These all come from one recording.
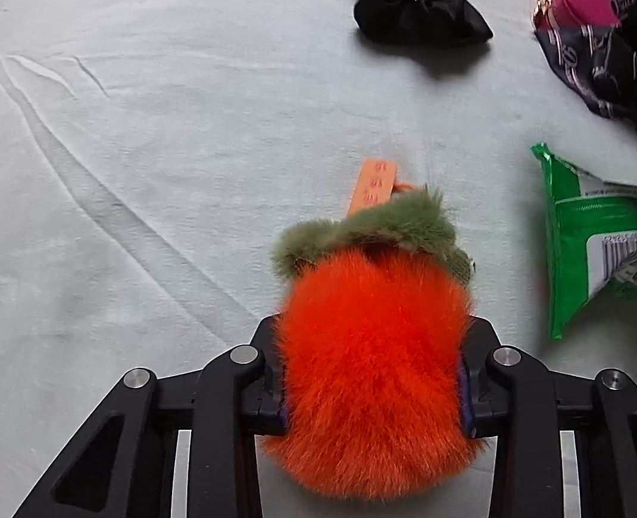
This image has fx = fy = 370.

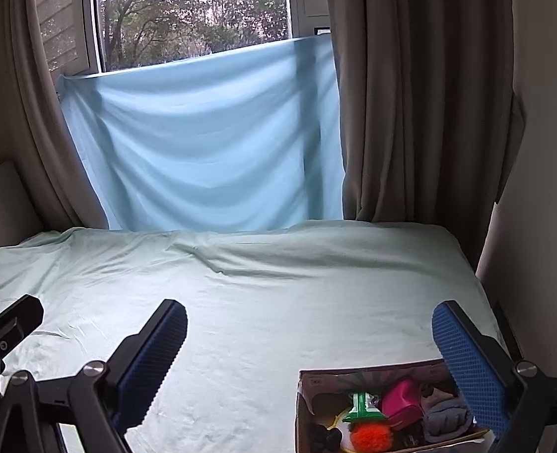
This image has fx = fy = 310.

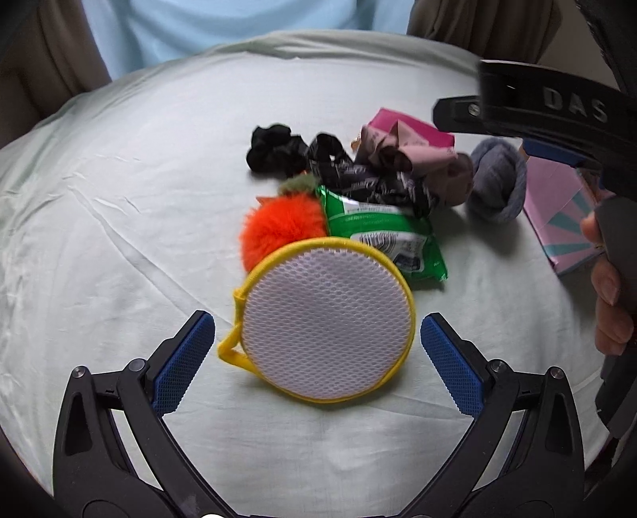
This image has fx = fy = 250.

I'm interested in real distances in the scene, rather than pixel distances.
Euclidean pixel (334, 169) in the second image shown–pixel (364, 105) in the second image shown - 375mm.
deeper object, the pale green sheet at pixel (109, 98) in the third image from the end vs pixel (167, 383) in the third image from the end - The pale green sheet at pixel (109, 98) in the third image from the end.
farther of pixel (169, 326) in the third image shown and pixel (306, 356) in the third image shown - Pixel (169, 326) in the third image shown.
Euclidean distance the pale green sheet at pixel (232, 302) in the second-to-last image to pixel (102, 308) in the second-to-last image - 420mm.
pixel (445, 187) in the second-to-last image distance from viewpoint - 925mm.
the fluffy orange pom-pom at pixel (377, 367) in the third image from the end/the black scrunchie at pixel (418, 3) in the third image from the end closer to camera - The fluffy orange pom-pom.
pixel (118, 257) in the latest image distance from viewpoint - 178mm.
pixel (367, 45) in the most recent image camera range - 412mm.
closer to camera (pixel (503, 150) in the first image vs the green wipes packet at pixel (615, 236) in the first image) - The green wipes packet at pixel (615, 236) in the first image.
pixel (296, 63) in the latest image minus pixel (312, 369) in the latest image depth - 260mm.
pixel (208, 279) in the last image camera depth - 176mm.
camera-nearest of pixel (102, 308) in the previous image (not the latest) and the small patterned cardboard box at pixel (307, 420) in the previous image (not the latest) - The small patterned cardboard box at pixel (307, 420) in the previous image (not the latest).
